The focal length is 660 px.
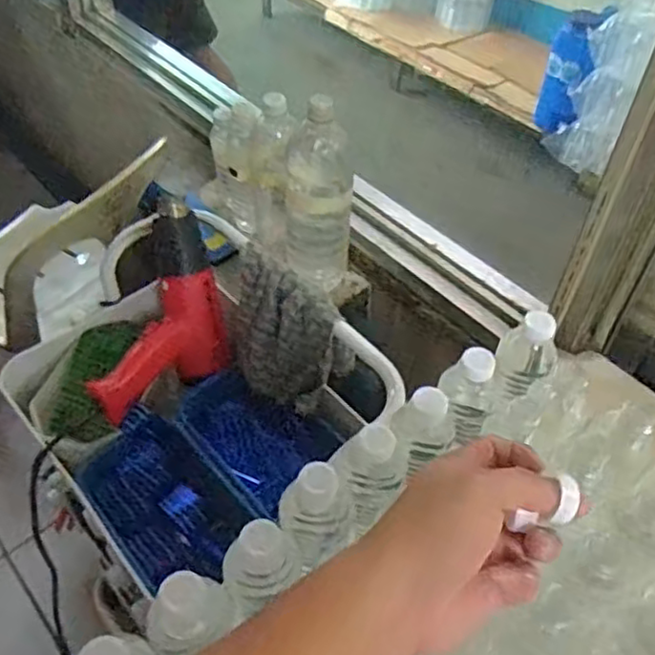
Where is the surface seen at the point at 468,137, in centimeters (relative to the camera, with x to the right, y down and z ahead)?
(56.9, -76.5, 263.8)

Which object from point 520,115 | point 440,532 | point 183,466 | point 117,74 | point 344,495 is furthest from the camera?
point 520,115

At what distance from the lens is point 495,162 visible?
101.60 inches

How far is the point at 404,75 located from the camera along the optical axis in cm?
269.2

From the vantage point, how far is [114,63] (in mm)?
1523

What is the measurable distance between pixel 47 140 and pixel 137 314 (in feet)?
4.08

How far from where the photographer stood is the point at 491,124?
8.270 ft

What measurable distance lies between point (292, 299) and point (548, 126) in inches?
68.94

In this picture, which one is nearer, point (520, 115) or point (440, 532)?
point (440, 532)

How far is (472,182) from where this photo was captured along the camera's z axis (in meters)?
2.67

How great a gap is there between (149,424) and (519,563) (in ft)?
1.74

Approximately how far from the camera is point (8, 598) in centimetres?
127.8

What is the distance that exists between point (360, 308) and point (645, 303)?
0.40 meters

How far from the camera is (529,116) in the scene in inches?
91.42

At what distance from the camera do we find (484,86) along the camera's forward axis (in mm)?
2404

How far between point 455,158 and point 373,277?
191.6cm

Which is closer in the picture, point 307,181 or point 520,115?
point 307,181

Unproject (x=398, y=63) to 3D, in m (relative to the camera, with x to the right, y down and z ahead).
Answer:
(0.298, -1.104, 2.743)

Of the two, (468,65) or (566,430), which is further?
(468,65)

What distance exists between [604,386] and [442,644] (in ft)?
1.52

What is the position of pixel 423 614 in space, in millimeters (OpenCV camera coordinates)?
(47, 139, 320)

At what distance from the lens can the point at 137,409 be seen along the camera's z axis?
786 millimetres

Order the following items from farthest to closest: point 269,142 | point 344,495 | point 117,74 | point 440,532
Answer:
point 117,74, point 269,142, point 344,495, point 440,532
